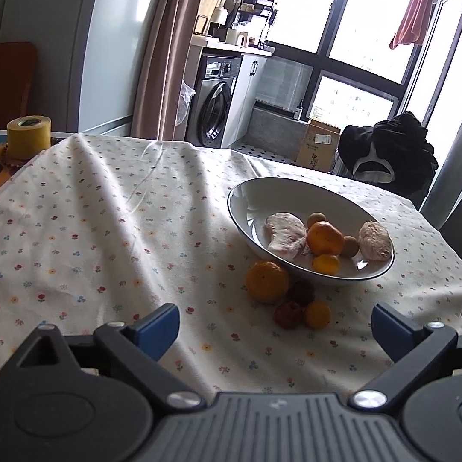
Horizontally in the photo, is the path from the small yellow fruit seen at (317, 315) to the flowered cloth seen at (89, 245) to the right or to the left?
left
Given that the flowered cloth seen at (89, 245) won't move, must the white bowl seen at (250, 197) go left or right to reach it?
left
Would you say the small yellow fruit seen at (317, 315) is closer to the viewer than the white bowl seen at (250, 197), or farther from the viewer?
closer
Tell me whether the small yellow fruit seen at (317, 315) needs to go down or up in the image to reach the flowered cloth seen at (89, 245).
up
Does the small yellow fruit seen at (317, 315) measure less than 1 centimeter in width?
no
in the photo, does the small yellow fruit seen at (317, 315) have to go down or up to get to the white bowl seen at (250, 197)?
up
